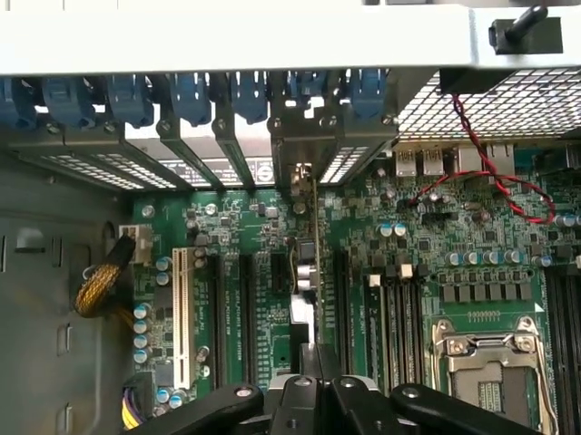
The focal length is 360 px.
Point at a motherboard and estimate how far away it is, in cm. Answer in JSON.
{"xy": [437, 292], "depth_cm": 23.8}
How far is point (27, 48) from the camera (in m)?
0.089
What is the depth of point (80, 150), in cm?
13.6
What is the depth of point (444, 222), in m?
0.241
